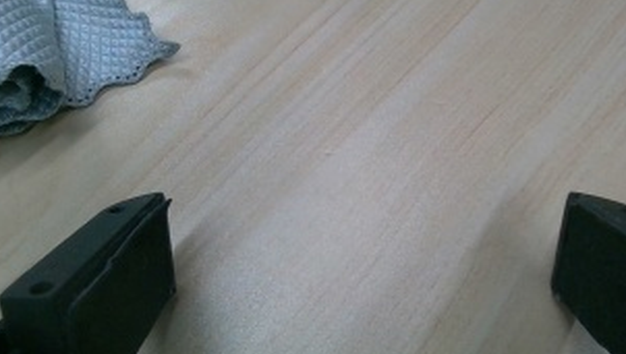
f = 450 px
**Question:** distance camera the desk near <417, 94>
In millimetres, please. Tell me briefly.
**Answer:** It's roughly 126 millimeters from the lens.

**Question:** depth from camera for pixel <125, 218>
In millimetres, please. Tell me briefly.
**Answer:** 76 millimeters or so.

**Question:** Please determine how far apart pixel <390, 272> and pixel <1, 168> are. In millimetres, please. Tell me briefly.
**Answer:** I get 102 millimeters.

